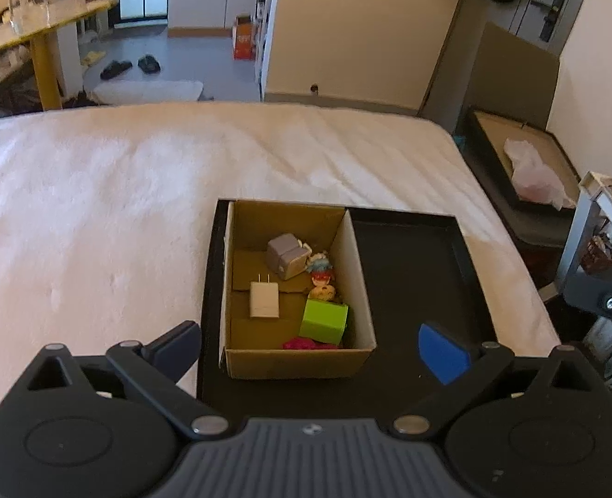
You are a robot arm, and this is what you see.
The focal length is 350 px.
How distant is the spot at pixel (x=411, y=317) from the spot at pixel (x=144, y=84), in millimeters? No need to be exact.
1992
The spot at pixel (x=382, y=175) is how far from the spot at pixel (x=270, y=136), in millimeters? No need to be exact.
259
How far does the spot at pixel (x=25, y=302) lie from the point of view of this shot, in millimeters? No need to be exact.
385
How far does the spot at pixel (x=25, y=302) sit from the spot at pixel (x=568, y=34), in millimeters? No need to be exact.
1646
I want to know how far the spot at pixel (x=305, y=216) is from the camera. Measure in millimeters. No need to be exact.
464
